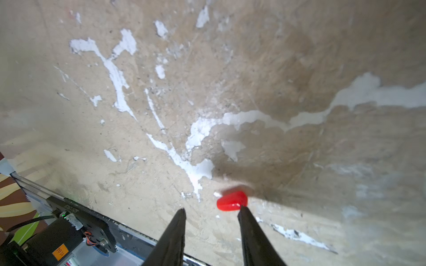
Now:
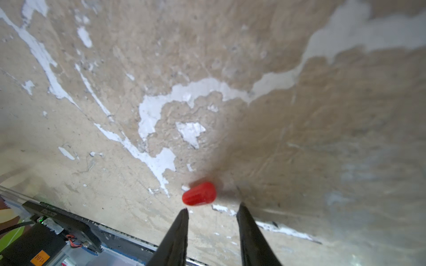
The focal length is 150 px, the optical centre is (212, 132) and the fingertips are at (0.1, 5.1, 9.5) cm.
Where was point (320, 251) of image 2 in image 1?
[335, 261]
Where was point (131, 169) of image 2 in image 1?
[169, 174]
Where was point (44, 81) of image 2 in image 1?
[113, 97]
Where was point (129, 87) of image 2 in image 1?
[187, 110]
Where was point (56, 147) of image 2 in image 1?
[102, 149]
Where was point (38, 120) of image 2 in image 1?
[94, 126]
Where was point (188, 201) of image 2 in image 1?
[218, 207]
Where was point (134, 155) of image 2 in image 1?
[176, 162]
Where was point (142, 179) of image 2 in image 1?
[177, 184]
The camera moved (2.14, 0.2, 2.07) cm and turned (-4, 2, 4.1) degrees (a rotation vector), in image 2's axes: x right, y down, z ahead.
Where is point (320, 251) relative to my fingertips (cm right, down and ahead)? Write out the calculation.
Match in image 1: (335, 261)
Lens distortion: small, but non-square pixels can throw off triangulation
Depth ≈ 8.9 cm
Right of the camera ≈ 6.5 cm
Down from the camera ≈ 6.6 cm
From the fingertips = (right, down, depth) - fingertips = (6.5, 6.6, 8.9) - (0.1, 5.1, 9.5) = (6.4, 1.5, -0.6) cm
Between the fingers? no
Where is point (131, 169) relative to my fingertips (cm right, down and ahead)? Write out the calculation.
Match in image 1: (169, 174)
Lens distortion: small
With the camera's turn undone = (169, 174) rotated by (4, -2, -4.1) degrees = (167, 166)
Disparity in x = 167 - 131 = 36 px
Pixels from centre = 167 - 212 = -45 px
Depth = (focal length * move right - pixels from centre * move ahead) / disparity = (150 * 2.14 - (-45) * 2.07) / 36 = (321 - (-93.15)) / 36 = 414.15 / 36 = 11.5 cm
Right of the camera ≈ -6.2 cm
Down from the camera ≈ 2.6 cm
From the fingertips = (right, down, depth) - fingertips = (-6.2, 2.6, 11.5) - (0.1, 5.1, 9.5) = (-6.3, -2.5, 2.0) cm
Between the fingers? no
